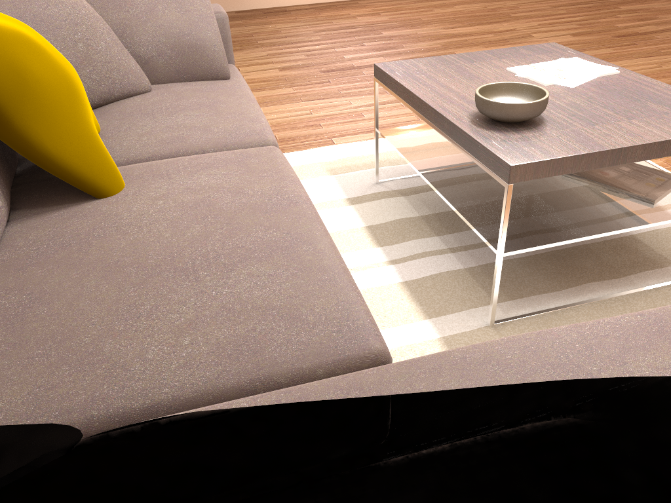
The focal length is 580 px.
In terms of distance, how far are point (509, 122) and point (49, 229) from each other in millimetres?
1325

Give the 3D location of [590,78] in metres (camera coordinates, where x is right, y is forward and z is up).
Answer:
(0.94, 2.14, 0.64)

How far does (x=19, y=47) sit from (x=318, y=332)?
0.98 metres

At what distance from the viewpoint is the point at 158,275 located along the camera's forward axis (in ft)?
3.71

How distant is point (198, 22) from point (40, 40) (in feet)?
2.87

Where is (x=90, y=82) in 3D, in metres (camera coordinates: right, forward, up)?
(-0.82, 1.94, 0.56)

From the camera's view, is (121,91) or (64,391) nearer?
(64,391)

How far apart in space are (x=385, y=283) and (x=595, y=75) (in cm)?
110

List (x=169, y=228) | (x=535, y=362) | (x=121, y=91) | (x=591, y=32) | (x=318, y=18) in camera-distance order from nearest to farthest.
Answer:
(x=535, y=362) → (x=169, y=228) → (x=121, y=91) → (x=591, y=32) → (x=318, y=18)

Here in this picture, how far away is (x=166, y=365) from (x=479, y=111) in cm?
129

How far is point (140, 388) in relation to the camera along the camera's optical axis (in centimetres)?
91

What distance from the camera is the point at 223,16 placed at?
2.52 meters

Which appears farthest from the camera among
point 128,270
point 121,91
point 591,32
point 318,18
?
point 318,18

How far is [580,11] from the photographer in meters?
5.87

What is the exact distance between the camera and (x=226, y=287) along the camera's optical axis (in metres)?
1.10

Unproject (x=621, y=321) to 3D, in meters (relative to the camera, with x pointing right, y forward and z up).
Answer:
(0.50, 1.01, -0.12)

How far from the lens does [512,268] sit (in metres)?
2.10

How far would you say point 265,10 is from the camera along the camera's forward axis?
665 centimetres

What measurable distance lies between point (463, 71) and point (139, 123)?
1245mm

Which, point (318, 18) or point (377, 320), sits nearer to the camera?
point (377, 320)

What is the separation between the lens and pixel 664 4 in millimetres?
5973

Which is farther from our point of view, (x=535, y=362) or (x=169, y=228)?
(x=169, y=228)

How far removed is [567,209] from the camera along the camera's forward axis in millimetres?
1910
